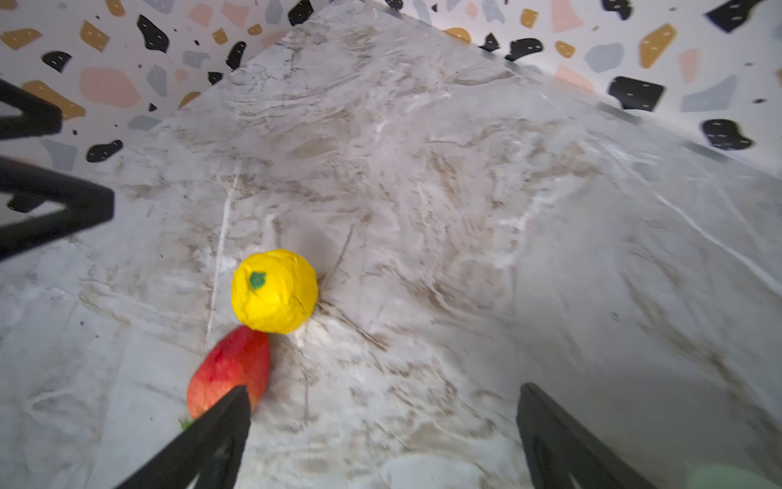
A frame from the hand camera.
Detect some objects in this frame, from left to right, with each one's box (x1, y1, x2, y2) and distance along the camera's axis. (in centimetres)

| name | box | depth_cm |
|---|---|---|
| red fruit | [187, 326, 270, 419] | 21.3 |
| yellow pumpkin | [231, 249, 318, 333] | 20.9 |
| green object | [249, 272, 266, 291] | 21.2 |

